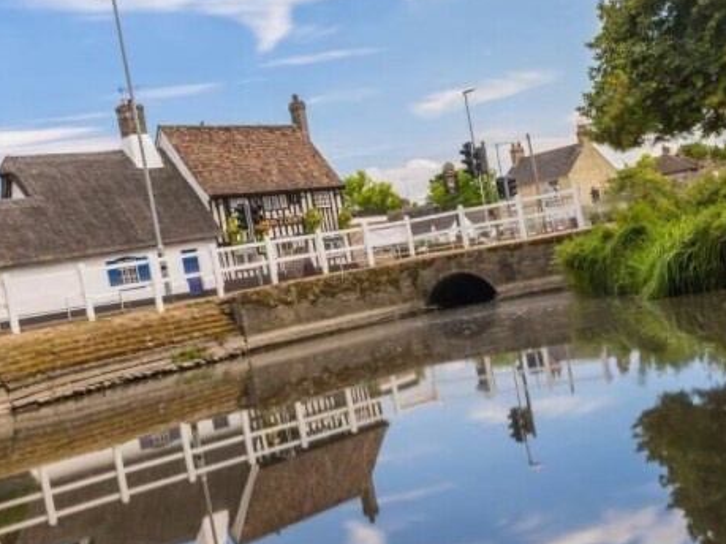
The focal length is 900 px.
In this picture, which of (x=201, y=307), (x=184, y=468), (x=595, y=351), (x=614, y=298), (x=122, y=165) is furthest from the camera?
(x=122, y=165)

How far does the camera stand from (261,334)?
19359mm

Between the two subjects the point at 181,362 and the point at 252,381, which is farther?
the point at 181,362

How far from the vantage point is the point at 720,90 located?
19.7 m

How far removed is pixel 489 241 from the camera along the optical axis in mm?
25582

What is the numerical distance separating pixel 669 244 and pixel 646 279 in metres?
0.73

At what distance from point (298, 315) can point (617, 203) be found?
753cm

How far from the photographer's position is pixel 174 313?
720 inches

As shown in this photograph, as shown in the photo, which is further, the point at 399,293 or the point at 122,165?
the point at 122,165

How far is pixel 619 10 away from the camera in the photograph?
2235 cm

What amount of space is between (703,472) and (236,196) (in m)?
34.8

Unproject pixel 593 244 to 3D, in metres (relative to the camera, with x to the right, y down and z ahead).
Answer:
(4.44, -0.53, 17.11)

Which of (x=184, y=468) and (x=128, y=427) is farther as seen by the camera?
(x=128, y=427)

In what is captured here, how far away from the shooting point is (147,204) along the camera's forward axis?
36.7 meters

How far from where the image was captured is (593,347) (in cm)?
945

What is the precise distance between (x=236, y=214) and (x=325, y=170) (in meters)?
5.49

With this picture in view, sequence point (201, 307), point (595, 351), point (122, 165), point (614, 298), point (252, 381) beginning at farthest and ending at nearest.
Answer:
point (122, 165)
point (201, 307)
point (614, 298)
point (252, 381)
point (595, 351)

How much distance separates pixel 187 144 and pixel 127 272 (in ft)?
23.4

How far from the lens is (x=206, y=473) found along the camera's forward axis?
667 centimetres

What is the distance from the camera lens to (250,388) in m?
12.0

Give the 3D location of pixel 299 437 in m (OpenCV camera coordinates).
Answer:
(-0.53, 1.38, 7.53)

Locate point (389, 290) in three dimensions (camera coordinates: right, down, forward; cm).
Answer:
(66, 44, 2190)

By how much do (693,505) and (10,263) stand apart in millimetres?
30554
